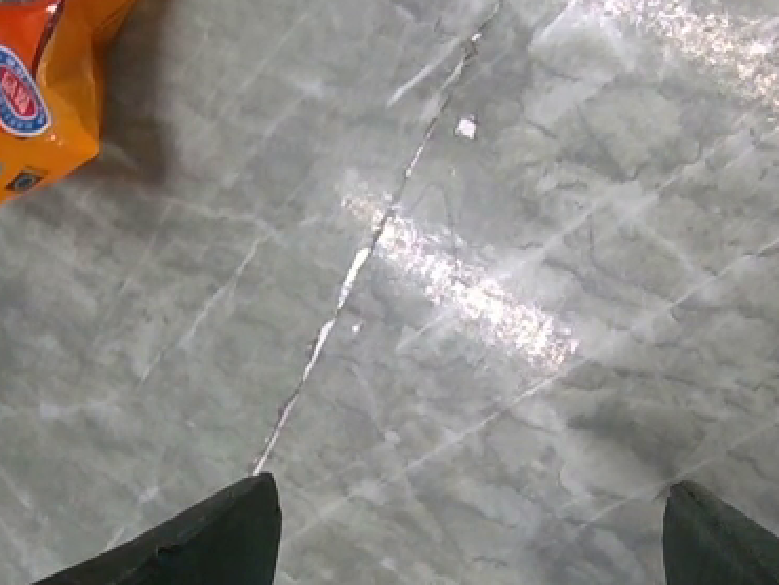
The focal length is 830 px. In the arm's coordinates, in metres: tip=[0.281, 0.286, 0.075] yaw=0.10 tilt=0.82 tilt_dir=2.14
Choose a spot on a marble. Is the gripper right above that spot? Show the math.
Marble: at (493, 217)
Going straight down, the gripper lands at: (584, 436)
Offset right in the image ≈ -0.024 m
Offset up in the image ≈ 0.053 m
Image right, in the arm's axes = (cos(yaw), sin(yaw)) = (cos(0.10), sin(0.10)) = (0.995, 0.100)
Image up, in the arm's axes = (-sin(yaw), cos(yaw)) = (-0.100, 0.995)
Move = offset right × image right + offset up × image up = -0.024 × (0.995, 0.100) + 0.053 × (-0.100, 0.995) = (-0.029, 0.050) m
Goal = tip + move = (0.281, 0.286) + (-0.029, 0.050) = (0.252, 0.336) m
Length of the move = √((-0.029)² + 0.050²) = 0.058 m
Lined up (within 0.02 m)? 0.058 ≥ 0.02, so no
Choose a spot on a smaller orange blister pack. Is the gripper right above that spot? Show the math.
Smaller orange blister pack: at (3, 91)
Going straight down, the gripper lands at: (584, 436)
Offset right in the image ≈ -0.154 m
Offset up in the image ≈ 0.088 m
Image right, in the arm's axes = (cos(yaw), sin(yaw)) = (cos(0.10), sin(0.10)) = (0.995, 0.100)
Image up, in the arm's axes = (-sin(yaw), cos(yaw)) = (-0.100, 0.995)
Move = offset right × image right + offset up × image up = -0.154 × (0.995, 0.100) + 0.088 × (-0.100, 0.995) = (-0.162, 0.072) m
Goal = tip + move = (0.281, 0.286) + (-0.162, 0.072) = (0.119, 0.358) m
Length of the move = √((-0.162)² + 0.072²) = 0.177 m
Lined up (within 0.02 m)? 0.177 ≥ 0.02, so no
